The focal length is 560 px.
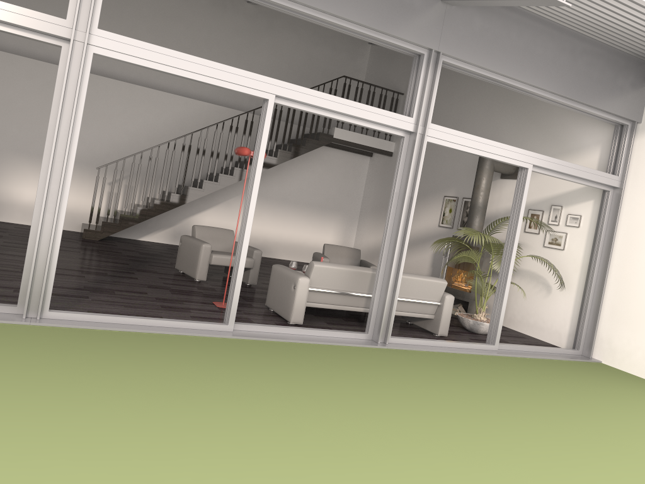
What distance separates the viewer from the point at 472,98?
10143 mm

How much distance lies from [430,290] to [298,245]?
630 centimetres

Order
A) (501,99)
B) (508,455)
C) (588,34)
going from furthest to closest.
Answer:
(501,99)
(588,34)
(508,455)

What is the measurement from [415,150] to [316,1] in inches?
68.3

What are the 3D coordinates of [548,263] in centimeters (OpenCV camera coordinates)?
(306, 59, 757)

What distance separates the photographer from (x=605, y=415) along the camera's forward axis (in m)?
4.68

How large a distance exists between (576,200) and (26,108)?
9395 mm

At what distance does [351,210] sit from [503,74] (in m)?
7.32

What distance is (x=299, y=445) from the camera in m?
3.02

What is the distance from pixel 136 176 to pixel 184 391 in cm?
733

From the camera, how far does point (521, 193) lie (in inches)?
255

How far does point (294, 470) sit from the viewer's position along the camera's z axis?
107 inches

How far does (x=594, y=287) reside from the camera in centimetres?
719

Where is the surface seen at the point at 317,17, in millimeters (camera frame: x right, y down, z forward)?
(-44, -1883, 5180)

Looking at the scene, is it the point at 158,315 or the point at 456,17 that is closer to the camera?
the point at 158,315

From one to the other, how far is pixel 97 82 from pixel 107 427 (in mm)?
9173

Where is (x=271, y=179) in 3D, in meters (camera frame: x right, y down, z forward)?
(-1.13, -0.90, 12.24)

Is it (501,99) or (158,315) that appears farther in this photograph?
(501,99)

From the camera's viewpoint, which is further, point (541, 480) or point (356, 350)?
point (356, 350)

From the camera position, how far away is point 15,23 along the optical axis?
13.7 feet

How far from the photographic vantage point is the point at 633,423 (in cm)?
460

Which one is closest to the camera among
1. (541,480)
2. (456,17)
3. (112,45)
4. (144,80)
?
(541,480)

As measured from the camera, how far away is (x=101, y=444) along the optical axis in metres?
2.63
